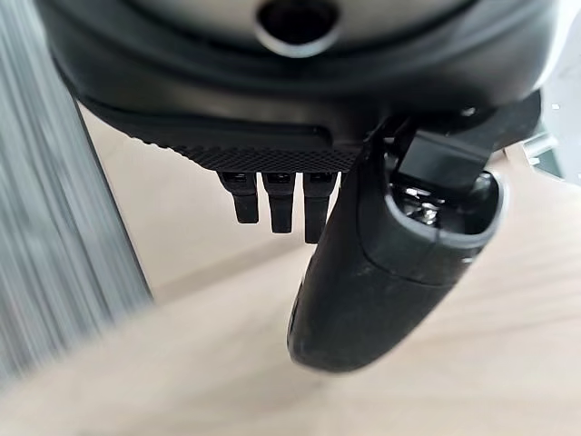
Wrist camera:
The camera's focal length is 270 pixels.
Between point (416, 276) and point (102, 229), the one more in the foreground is point (416, 276).
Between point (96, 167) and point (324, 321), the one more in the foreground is point (324, 321).
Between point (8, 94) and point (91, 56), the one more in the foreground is point (91, 56).
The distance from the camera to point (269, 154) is 0.075 m.
